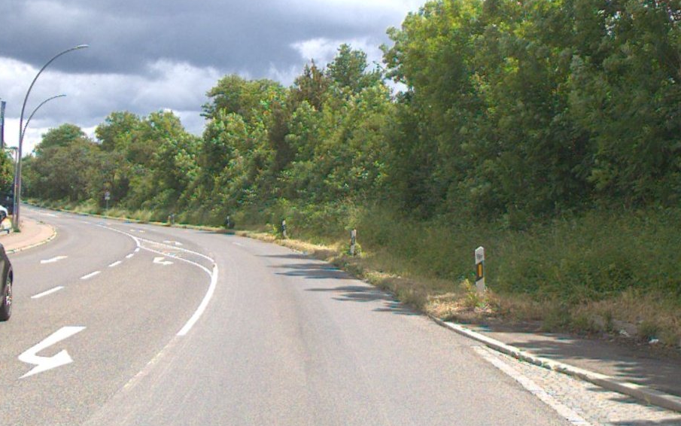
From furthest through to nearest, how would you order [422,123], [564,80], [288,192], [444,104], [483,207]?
[288,192]
[422,123]
[444,104]
[483,207]
[564,80]

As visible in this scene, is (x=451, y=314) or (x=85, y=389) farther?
(x=451, y=314)

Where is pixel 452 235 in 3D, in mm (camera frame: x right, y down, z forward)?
(2692, 513, 29129)

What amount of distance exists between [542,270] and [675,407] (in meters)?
10.4

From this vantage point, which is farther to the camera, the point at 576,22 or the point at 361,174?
the point at 361,174

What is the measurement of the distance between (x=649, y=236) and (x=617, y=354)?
22.1 ft

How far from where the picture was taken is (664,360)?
42.5 ft

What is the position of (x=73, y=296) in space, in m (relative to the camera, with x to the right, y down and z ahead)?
(-4.68, 1.40, 21.23)

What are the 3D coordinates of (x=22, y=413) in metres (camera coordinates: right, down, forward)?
(-2.42, 1.45, 9.24)

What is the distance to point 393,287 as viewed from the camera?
2456 centimetres

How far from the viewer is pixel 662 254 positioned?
17495 millimetres

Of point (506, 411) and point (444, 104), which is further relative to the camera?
point (444, 104)

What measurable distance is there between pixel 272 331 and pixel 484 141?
55.5ft

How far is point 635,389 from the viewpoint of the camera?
11017mm

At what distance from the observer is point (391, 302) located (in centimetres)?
2137

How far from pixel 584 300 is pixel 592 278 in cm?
58

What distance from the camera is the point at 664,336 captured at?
15357 millimetres

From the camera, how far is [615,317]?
17146mm

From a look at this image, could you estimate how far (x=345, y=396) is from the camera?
10458mm

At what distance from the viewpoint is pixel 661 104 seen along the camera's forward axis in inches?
820

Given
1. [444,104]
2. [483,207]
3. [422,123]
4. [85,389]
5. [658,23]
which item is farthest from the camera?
[422,123]

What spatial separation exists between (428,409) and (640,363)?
3694 millimetres

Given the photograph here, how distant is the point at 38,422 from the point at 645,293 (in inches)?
447
